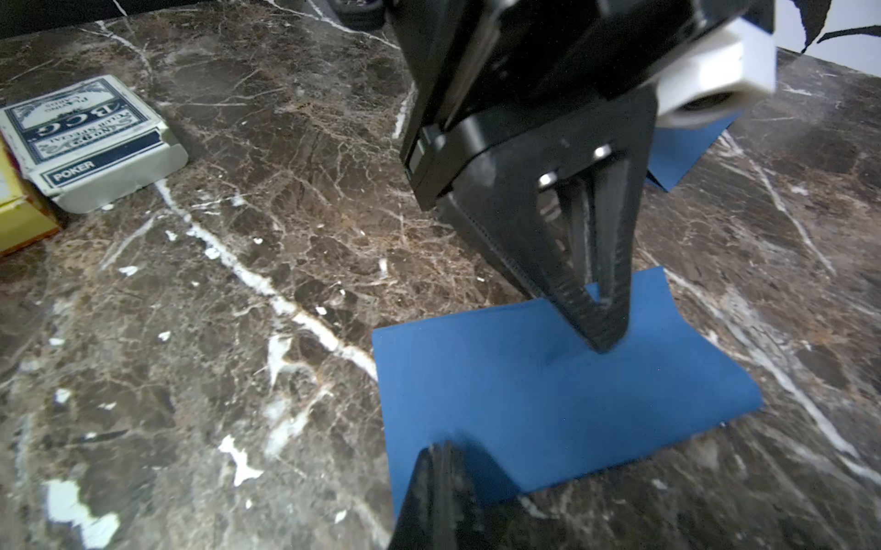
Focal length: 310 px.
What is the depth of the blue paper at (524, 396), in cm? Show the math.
True size ≈ 12.8 cm
Edge pixels: (385, 427), (722, 353)
Apparent size = sqrt((722 - 385)^2 + (427 - 353)^2) = 345 px
Depth = focal length * true size / apparent size = 310 * 12.8 / 345 = 11.5 cm
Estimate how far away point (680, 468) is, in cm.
10.3
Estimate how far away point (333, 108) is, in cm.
23.2
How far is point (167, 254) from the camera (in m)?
0.15
